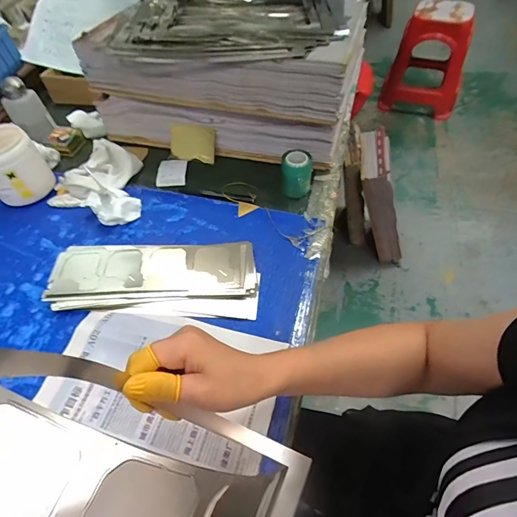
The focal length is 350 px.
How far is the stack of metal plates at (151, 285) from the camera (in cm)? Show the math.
Endpoints: (50, 273), (259, 282)
Physical size ≈ 30.0 cm
Apparent size = √((259 - 50)² + (282 - 273)²) = 209 px
Distance from the camera = focal length × physical size / apparent size = 350 × 30.0 / 209 = 50.2 cm
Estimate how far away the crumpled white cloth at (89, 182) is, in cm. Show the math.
Endpoints: (47, 202), (141, 203)
Physical size ≈ 16.6 cm
Apparent size = √((141 - 47)² + (203 - 202)²) = 94 px
Distance from the camera = focal length × physical size / apparent size = 350 × 16.6 / 94 = 61.8 cm
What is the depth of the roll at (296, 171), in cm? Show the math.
Endpoints: (297, 149), (297, 199)
Physical size ≈ 8.3 cm
Apparent size = 199 - 149 = 50 px
Distance from the camera = focal length × physical size / apparent size = 350 × 8.3 / 50 = 58.1 cm
